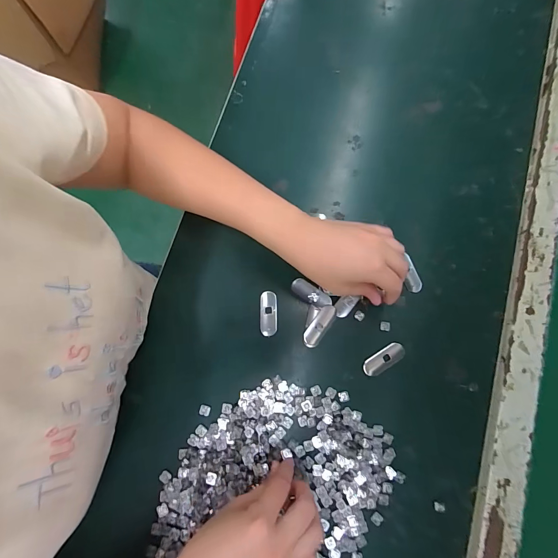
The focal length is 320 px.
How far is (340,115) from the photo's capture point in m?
0.413

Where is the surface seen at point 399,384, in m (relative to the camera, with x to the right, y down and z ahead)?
(0.132, 0.116, 0.346)

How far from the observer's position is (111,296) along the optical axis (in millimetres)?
259

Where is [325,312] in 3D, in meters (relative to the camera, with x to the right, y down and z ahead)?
(0.053, 0.038, 0.362)

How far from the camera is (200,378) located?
347 mm

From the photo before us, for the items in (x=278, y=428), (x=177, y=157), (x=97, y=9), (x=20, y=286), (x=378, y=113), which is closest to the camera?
(x=20, y=286)

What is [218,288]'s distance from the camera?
368mm

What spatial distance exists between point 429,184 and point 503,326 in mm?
190

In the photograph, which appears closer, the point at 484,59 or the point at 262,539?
the point at 262,539

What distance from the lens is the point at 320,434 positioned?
13.19 inches

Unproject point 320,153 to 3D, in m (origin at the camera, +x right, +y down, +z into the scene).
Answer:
(0.053, -0.161, 0.404)

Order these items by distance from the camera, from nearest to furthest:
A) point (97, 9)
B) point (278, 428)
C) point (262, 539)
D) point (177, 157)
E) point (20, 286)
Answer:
1. point (20, 286)
2. point (262, 539)
3. point (177, 157)
4. point (278, 428)
5. point (97, 9)

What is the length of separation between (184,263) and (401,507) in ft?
1.143

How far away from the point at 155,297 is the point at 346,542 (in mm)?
321

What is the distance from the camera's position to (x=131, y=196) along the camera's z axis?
101.8cm

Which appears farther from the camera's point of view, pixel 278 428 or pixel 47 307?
pixel 278 428

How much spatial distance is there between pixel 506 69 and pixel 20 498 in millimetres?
667

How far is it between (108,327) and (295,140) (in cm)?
31.1

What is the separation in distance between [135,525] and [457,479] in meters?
0.330

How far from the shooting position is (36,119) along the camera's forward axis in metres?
0.205

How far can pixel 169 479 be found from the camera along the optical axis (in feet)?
1.062

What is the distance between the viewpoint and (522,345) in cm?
35.6

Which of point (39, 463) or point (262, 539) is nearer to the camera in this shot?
point (39, 463)
